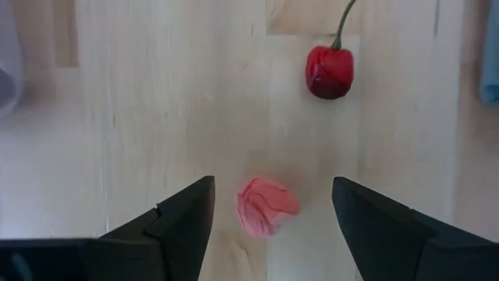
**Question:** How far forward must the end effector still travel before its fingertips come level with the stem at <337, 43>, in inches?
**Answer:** 1.1

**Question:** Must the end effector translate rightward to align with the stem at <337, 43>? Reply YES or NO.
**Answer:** YES

